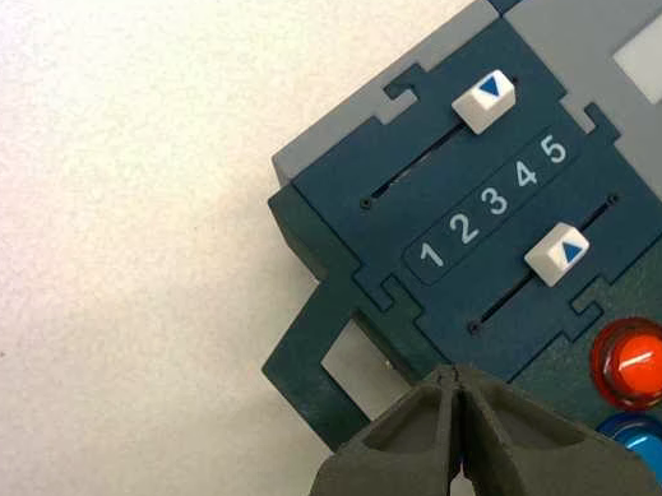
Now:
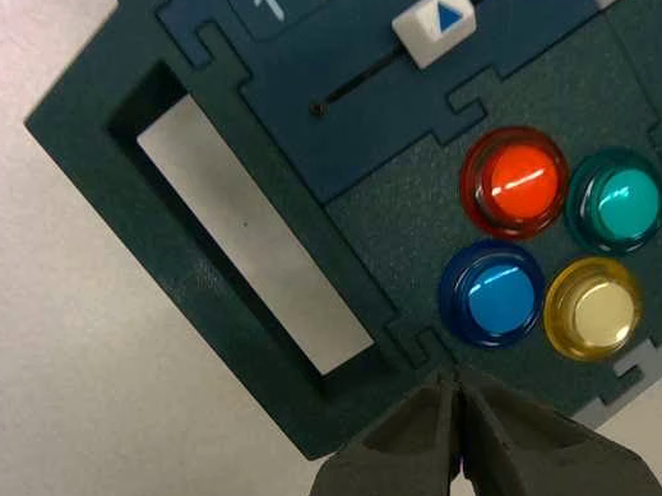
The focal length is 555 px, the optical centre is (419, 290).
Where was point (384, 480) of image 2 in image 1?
on the gripper
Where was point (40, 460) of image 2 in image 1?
out of view
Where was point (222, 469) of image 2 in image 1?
out of view
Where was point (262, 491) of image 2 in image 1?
out of view
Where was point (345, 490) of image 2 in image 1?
on the gripper
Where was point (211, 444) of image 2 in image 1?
out of view
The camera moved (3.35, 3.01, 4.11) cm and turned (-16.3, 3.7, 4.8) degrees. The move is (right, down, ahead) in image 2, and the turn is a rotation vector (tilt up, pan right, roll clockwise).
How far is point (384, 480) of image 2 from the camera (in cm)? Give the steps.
Match in image 1: it moves with the camera, so can't triangulate
Depth ≈ 7.9 cm
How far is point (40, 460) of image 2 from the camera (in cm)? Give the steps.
Match in image 1: out of view, so can't triangulate
Depth ≈ 22.9 cm
